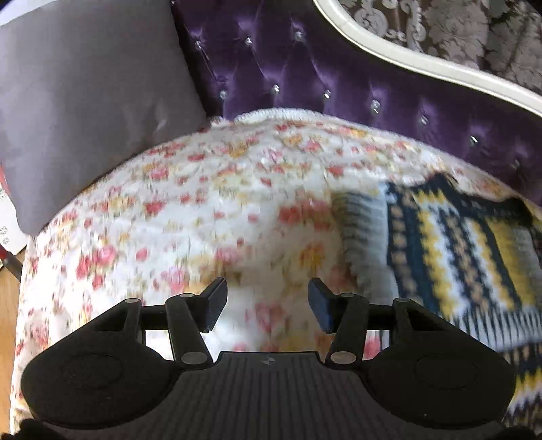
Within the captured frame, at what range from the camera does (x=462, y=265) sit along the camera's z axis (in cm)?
17.3

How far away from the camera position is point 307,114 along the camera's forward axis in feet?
1.347

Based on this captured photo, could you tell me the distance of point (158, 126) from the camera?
0.333 meters

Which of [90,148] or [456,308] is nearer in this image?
[456,308]

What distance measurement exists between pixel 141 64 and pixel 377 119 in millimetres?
394

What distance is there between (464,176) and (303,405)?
15.80 inches

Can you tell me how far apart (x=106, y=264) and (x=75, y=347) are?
182 mm

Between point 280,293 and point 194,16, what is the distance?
1.636 feet

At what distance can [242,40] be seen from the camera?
1.252 ft

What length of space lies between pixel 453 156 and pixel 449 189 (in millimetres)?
118

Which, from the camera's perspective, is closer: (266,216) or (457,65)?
(266,216)

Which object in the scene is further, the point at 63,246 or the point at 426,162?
the point at 426,162

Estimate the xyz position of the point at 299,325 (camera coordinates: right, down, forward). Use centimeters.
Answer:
(2.3, 7.0, 16.8)

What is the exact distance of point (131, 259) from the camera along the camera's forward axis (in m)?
0.209

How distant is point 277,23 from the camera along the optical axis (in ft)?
1.154

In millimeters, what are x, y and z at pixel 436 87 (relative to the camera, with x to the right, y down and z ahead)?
(283, -234, 305)

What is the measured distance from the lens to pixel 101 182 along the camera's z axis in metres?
0.295

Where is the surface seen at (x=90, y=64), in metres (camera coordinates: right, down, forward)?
(-0.236, -0.216, 0.222)

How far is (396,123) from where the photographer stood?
1.226 feet

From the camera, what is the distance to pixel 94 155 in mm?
273

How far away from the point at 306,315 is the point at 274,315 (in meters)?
0.023

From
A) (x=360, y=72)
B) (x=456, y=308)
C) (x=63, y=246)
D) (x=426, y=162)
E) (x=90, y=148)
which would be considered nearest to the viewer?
(x=456, y=308)

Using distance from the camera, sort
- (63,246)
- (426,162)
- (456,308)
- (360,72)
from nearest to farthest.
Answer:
(456,308) < (63,246) < (426,162) < (360,72)
